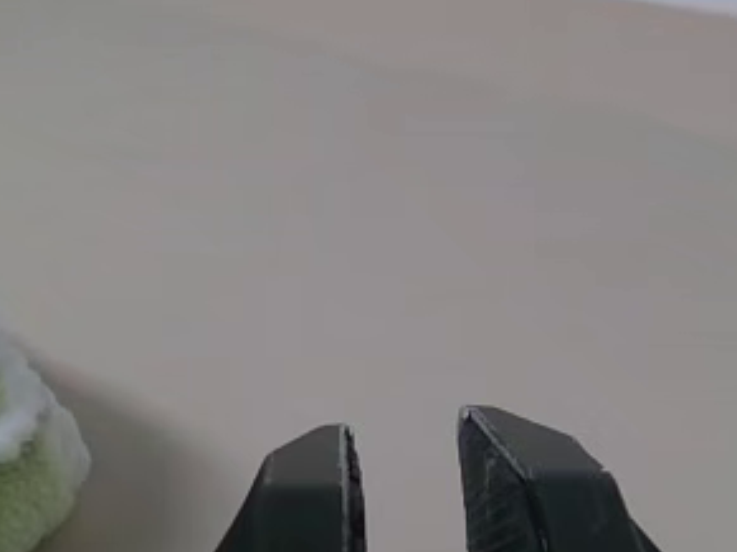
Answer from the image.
From where the picture was taken, the surface at (497, 449) is about 83 mm away.
Along the camera's viewing axis, the surface at (74, 353) is 278 mm out.
Seen from the camera, the surface at (343, 449) lies at a depth of 82 mm.
